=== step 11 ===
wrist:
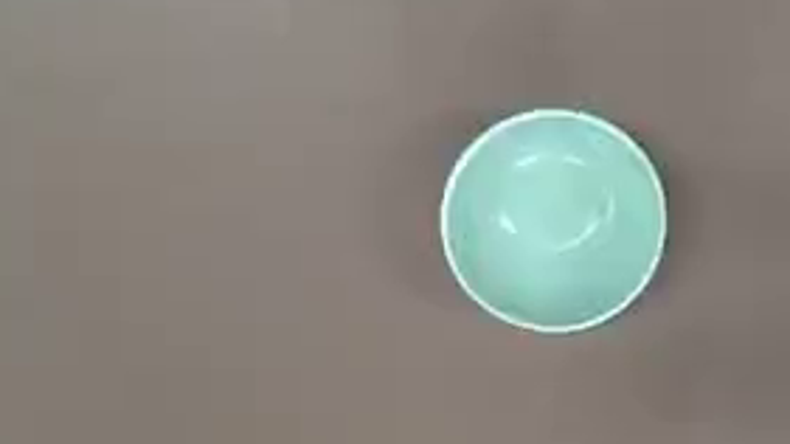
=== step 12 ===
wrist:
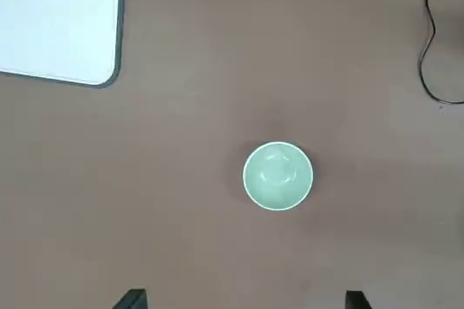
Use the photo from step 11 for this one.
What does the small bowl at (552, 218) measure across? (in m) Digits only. 0.125
